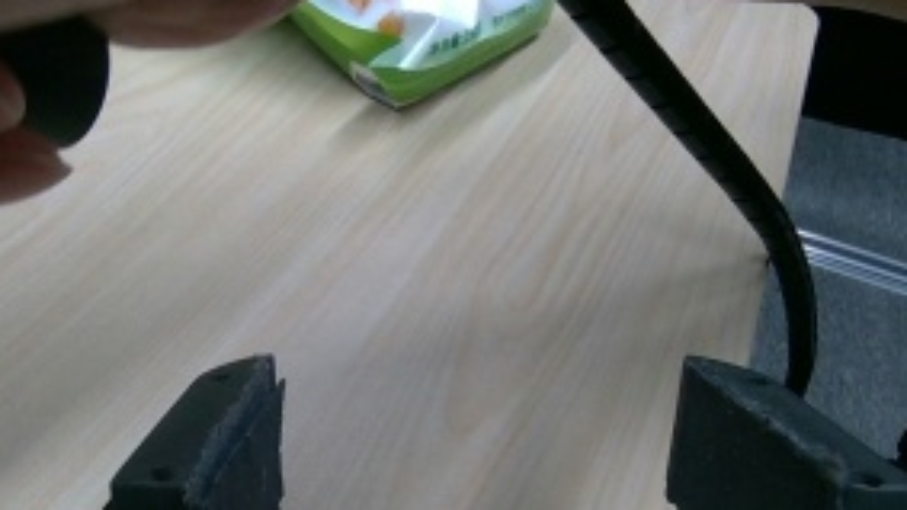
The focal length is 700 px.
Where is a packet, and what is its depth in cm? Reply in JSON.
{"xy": [408, 33], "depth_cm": 26.3}
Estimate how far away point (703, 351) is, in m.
0.211
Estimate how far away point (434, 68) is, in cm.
27.4
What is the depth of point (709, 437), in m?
0.094
